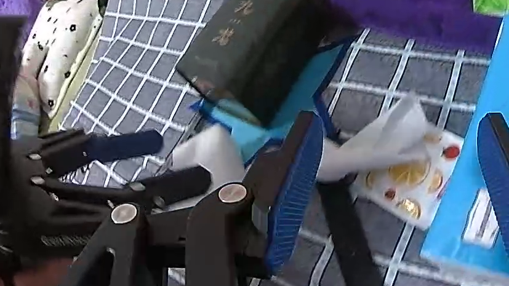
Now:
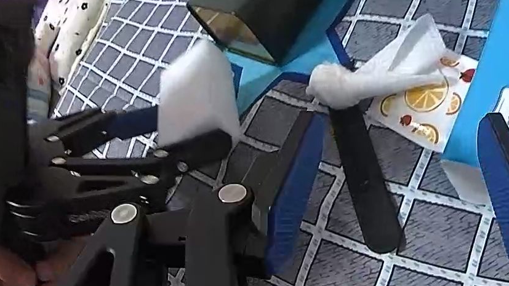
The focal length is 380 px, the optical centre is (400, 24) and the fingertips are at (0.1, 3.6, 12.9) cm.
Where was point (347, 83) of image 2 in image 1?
[333, 158]
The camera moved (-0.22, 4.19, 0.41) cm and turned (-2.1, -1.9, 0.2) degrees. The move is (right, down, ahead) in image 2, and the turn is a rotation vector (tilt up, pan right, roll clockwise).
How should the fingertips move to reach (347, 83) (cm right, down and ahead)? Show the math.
Same point in image 1: (333, 158)
Lens distortion: too large to triangulate
Estimated depth ≈ 23.0 cm
Right of the camera = (x - centre x) * depth / focal length = (347 - 400) * 23.0 / 380 = -3.2 cm
Down from the camera = (y - centre y) * depth / focal length = (83 - 24) * 23.0 / 380 = 3.6 cm
Offset = (right, down, depth) - fingertips = (-3.2, 3.6, 23.0) - (0.1, 3.6, 12.9) = (-3.3, 0.0, 10.1) cm
Between the fingers? no
